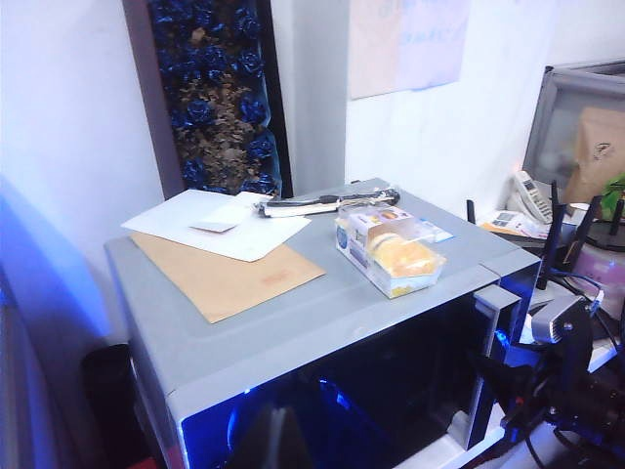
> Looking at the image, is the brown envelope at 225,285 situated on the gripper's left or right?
left
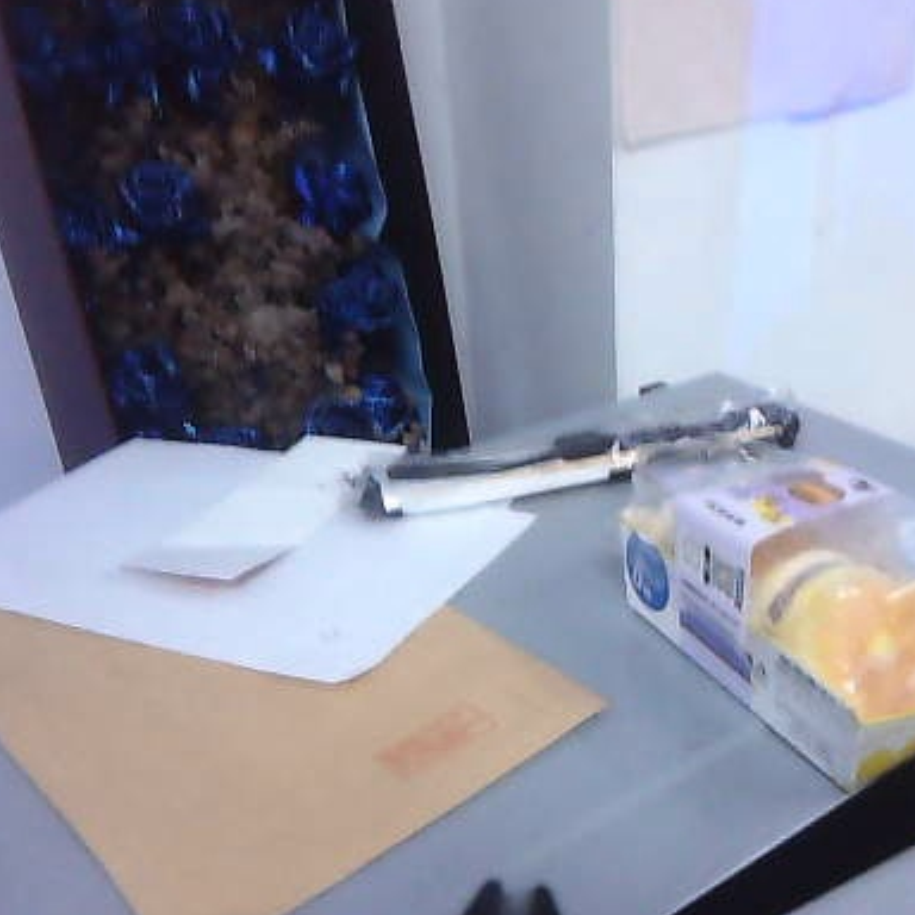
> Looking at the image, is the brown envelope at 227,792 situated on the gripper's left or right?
left
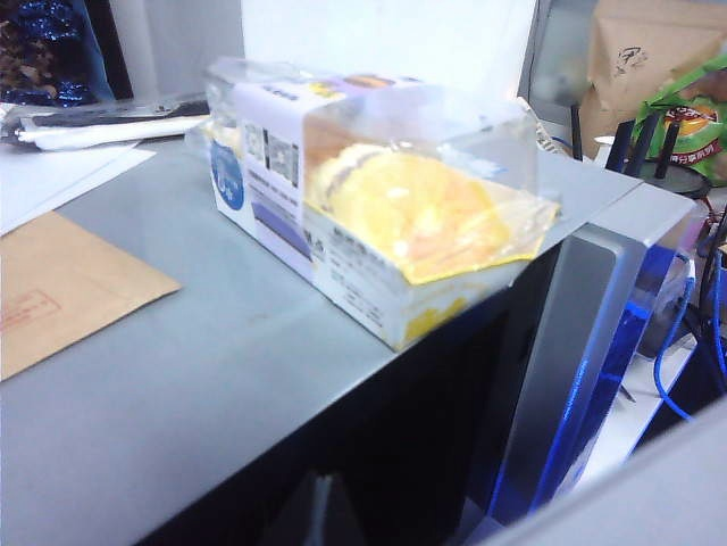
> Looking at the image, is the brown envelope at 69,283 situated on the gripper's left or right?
left
